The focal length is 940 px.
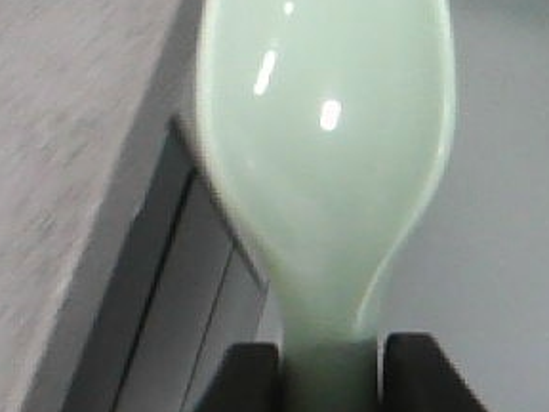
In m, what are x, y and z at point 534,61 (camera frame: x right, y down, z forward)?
(0.342, -0.189, 1.217)

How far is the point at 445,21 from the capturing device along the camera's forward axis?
0.119 meters

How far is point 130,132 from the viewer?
30.2cm

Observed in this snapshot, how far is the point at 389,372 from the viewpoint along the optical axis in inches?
4.19

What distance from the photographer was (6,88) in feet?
1.002

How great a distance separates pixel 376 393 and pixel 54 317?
18.5 cm

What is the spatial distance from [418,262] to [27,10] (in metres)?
0.881

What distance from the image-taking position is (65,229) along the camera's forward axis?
0.293 meters

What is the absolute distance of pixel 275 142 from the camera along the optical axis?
0.122 metres

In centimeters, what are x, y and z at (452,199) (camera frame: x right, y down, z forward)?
(22.3, -0.8, 116.5)

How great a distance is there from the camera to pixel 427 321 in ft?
3.654

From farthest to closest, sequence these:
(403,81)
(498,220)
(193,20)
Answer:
(498,220)
(193,20)
(403,81)

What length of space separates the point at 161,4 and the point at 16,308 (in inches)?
4.19

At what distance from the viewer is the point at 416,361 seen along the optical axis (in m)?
0.108

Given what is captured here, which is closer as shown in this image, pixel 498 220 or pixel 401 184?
pixel 401 184

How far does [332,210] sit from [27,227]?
191 mm

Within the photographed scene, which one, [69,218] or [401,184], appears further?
[69,218]

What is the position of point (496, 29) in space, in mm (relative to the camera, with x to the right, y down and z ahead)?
(296, -235, 1234)

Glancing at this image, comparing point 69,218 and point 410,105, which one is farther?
point 69,218

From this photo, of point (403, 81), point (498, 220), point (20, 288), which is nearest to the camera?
point (403, 81)

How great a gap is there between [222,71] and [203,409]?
1.80 inches

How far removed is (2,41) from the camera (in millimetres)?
310
